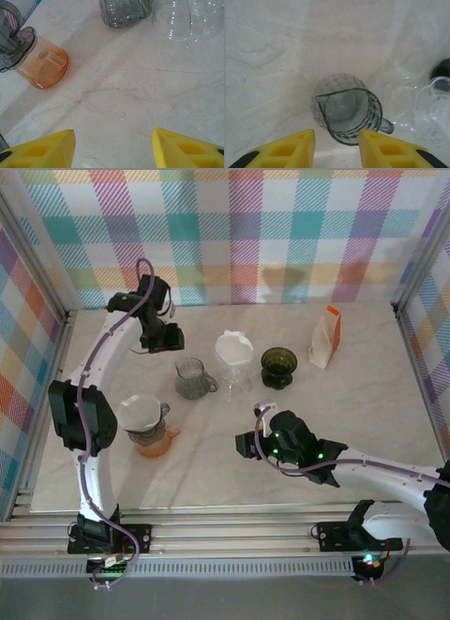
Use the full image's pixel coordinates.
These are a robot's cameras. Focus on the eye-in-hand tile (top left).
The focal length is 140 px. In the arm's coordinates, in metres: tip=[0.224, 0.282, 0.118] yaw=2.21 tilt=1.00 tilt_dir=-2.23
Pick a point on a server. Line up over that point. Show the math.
Server: pixel (46, 70)
Where the gripper would land: (144, 145)
Offset right in the picture ≈ -0.156 m
Offset up in the picture ≈ 0.130 m
Picture right, in the arm's axes = (cos(yaw), sin(yaw)) = (cos(2.21), sin(2.21)) = (-0.597, 0.803)
Picture up, in the arm's axes = (-sin(yaw), cos(yaw)) = (-0.803, -0.597)
Move = offset right × picture right + offset up × picture up = -0.156 × (-0.597, 0.803) + 0.130 × (-0.803, -0.597) = (-0.011, -0.203) m
New position = tip + move = (0.224, 0.282) + (-0.011, -0.203) = (0.213, 0.079) m
Distance to move = √((-0.011)² + (-0.203)²) = 0.203 m
Lined up to begin with (within 0.02 m)? 0.203 ≥ 0.02, so no
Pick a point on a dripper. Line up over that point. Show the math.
Dripper: pixel (14, 47)
Where the gripper would land: (144, 145)
Offset right in the picture ≈ -0.176 m
Offset up in the picture ≈ 0.148 m
Picture right, in the arm's axes = (cos(yaw), sin(yaw)) = (cos(2.21), sin(2.21)) = (-0.597, 0.803)
Picture up, in the arm's axes = (-sin(yaw), cos(yaw)) = (-0.803, -0.597)
Move = offset right × picture right + offset up × picture up = -0.176 × (-0.597, 0.803) + 0.148 × (-0.803, -0.597) = (-0.014, -0.230) m
New position = tip + move = (0.224, 0.282) + (-0.014, -0.230) = (0.210, 0.052) m
Distance to move = √((-0.014)² + (-0.230)²) = 0.230 m
Lined up to begin with (within 0.02 m)? 0.230 ≥ 0.02, so no
